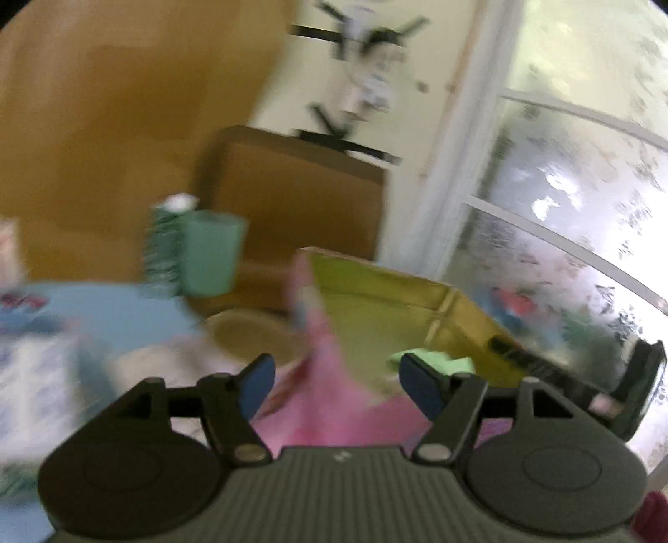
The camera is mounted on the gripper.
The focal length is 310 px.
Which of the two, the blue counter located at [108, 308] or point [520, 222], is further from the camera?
Point [520, 222], it's more distant.

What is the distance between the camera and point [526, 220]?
Maybe 50.5 cm.

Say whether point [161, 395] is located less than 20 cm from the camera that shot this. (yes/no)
Yes.

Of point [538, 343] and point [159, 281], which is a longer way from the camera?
Point [538, 343], by depth.

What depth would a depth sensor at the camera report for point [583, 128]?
Close to 39.0 cm.

